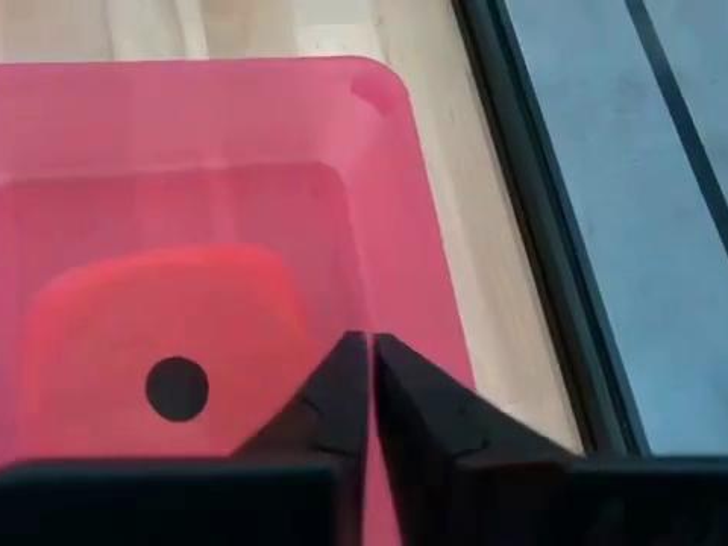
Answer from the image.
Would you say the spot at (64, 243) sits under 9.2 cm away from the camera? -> no
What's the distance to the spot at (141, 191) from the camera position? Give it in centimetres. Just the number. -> 21.8
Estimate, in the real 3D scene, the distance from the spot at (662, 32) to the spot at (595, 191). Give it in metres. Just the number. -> 0.674
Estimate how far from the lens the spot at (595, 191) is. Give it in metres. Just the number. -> 1.388
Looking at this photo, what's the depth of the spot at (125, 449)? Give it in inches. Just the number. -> 7.4
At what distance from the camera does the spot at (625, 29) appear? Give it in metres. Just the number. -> 1.587
